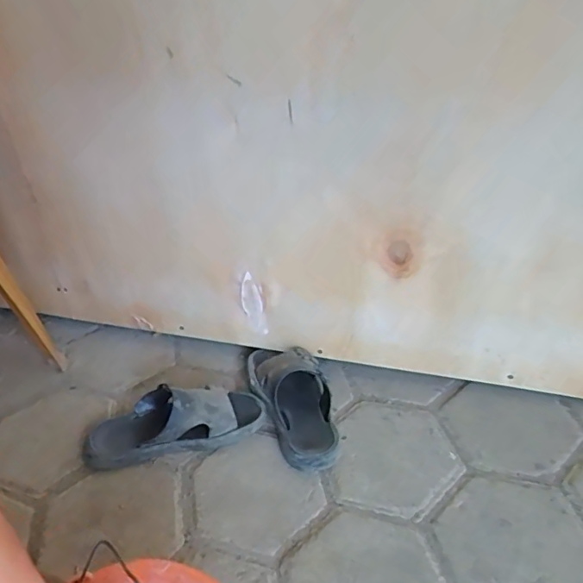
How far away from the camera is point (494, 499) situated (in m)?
0.71

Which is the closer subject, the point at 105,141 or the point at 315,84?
the point at 315,84

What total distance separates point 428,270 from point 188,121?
15.83 inches

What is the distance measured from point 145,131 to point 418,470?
0.64 metres

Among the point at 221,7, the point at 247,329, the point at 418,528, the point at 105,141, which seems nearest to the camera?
the point at 221,7

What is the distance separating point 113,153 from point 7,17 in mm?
222

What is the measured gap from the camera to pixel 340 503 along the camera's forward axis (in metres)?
0.73

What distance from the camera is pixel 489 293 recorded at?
2.413 feet

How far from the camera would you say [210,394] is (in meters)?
0.82

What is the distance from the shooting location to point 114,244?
0.93 m

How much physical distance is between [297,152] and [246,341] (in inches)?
14.87

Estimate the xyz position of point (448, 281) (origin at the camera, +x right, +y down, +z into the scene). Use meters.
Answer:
(0.223, -0.014, 0.755)

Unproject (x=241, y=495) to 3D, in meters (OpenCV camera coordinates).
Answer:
(-0.071, 0.286, 0.745)

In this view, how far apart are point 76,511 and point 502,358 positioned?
0.66 m

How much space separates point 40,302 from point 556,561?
3.124 ft

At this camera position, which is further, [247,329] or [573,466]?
[247,329]

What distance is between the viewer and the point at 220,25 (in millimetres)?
634

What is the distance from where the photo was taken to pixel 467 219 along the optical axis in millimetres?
672

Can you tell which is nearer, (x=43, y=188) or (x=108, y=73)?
(x=108, y=73)

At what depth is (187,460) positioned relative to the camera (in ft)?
2.62

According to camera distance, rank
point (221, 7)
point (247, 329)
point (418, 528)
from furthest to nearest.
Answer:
point (247, 329), point (418, 528), point (221, 7)

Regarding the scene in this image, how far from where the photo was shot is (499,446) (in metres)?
0.78

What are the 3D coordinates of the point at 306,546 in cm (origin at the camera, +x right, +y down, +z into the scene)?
(2.0, 33.0, 68.8)
